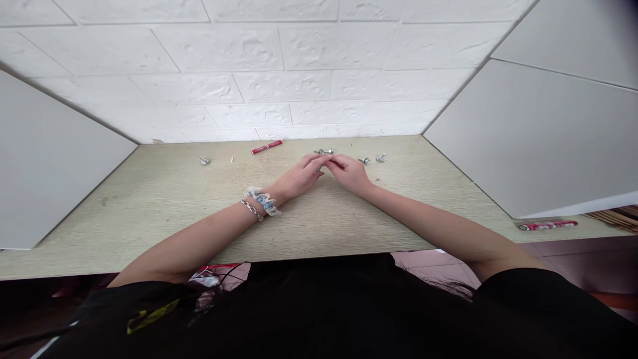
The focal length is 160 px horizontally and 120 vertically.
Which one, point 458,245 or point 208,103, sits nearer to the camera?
point 458,245

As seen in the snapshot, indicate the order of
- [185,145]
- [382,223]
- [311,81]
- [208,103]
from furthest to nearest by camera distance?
[185,145] → [208,103] → [311,81] → [382,223]

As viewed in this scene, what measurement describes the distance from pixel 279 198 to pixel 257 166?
0.535 ft

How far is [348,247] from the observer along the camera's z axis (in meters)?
0.264

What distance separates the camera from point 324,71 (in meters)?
0.322

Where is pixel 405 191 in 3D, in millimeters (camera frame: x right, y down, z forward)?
(207, 31, 352)

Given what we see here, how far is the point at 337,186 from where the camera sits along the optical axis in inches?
13.88

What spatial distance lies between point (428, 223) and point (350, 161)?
181 mm

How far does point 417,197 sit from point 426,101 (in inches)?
12.77

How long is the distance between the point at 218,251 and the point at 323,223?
0.178 meters

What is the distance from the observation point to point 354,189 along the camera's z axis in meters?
0.296

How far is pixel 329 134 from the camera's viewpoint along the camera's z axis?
48.6 centimetres

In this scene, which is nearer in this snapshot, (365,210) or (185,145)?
(365,210)

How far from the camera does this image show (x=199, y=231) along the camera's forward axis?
0.748 ft

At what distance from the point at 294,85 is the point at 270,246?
1.395 ft

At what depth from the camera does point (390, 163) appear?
41.6cm

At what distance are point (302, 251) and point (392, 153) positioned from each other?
394 mm

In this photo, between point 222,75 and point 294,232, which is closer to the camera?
point 294,232

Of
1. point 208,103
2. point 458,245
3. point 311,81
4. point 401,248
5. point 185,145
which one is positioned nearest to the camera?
point 458,245

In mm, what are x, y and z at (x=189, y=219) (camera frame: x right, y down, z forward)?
(-237, 100, 305)

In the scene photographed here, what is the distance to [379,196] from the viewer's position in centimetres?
28.3

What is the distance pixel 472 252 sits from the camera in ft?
0.713

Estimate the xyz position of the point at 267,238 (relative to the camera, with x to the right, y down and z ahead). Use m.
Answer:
(-0.080, 0.132, 0.275)
